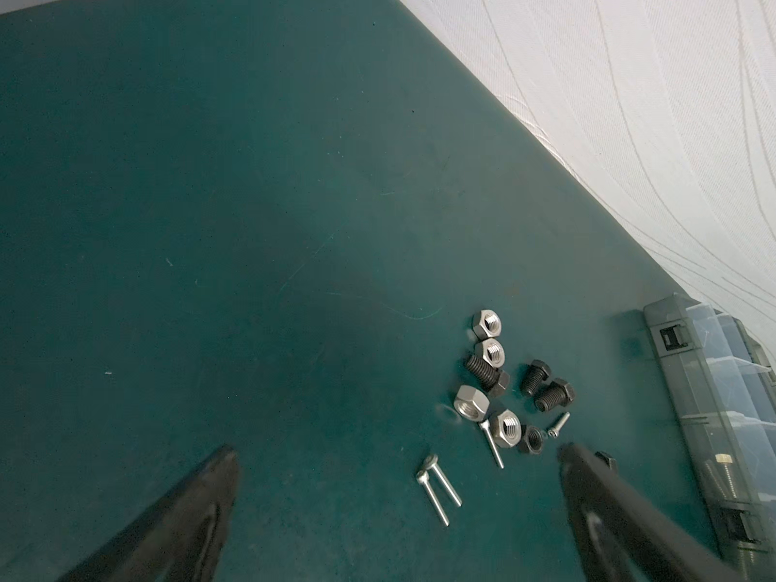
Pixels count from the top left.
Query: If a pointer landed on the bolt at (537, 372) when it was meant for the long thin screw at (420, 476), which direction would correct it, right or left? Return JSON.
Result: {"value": "left"}
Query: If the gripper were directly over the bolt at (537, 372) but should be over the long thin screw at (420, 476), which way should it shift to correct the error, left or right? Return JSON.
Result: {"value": "left"}
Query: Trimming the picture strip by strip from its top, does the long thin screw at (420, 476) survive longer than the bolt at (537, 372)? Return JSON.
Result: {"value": "yes"}
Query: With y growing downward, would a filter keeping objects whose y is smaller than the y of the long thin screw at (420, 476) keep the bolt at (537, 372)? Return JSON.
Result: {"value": "yes"}
